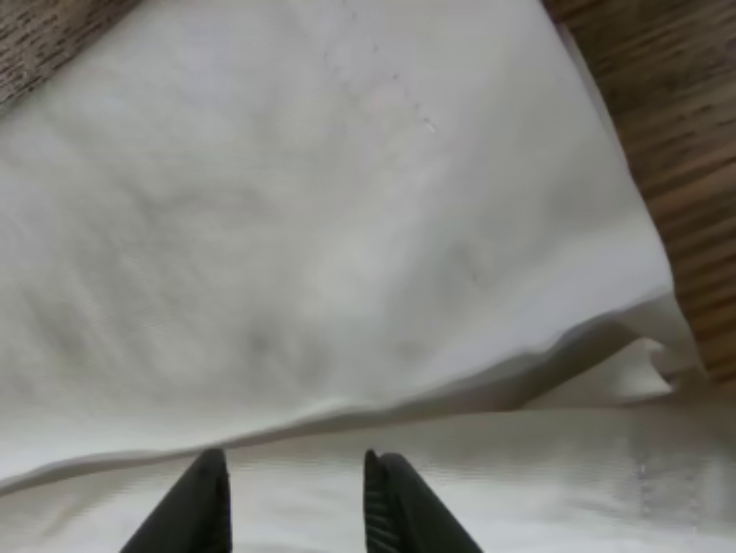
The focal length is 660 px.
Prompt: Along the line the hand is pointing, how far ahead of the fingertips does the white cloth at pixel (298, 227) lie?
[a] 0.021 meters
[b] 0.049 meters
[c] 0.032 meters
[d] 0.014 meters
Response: c

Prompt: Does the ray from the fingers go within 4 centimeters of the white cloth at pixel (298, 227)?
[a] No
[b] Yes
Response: b

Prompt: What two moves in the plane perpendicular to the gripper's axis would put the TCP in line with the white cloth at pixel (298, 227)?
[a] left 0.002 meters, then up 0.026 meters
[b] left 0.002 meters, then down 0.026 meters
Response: a

